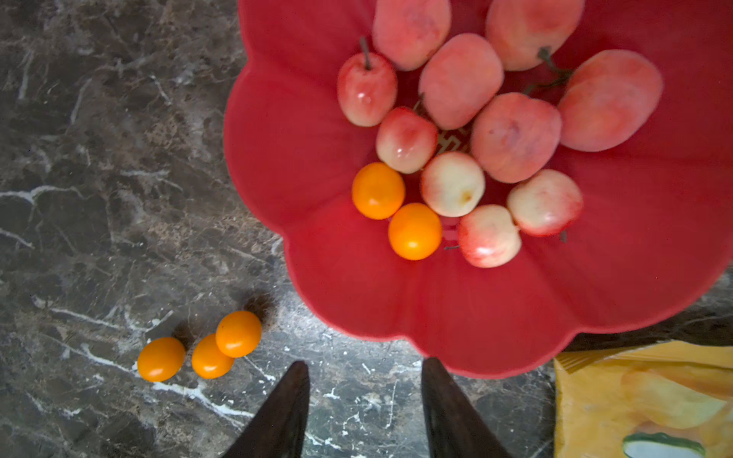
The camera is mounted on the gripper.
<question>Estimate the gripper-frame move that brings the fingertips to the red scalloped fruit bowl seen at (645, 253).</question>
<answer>Right: 0.139 metres, up: 0.020 metres and forward: 0.048 metres.</answer>
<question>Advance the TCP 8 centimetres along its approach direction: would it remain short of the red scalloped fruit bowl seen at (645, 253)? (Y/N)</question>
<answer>N.</answer>
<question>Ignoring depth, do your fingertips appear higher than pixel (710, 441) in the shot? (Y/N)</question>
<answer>Y.</answer>
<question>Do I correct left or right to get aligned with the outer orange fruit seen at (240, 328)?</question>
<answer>Left.</answer>
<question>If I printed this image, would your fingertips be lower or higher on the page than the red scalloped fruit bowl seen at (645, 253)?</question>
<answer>Lower.</answer>
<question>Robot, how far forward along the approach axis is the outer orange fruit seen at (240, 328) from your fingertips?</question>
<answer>0.080 metres.</answer>
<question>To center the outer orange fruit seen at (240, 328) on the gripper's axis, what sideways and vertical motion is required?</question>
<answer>Left: 0.097 metres and down: 0.064 metres.</answer>
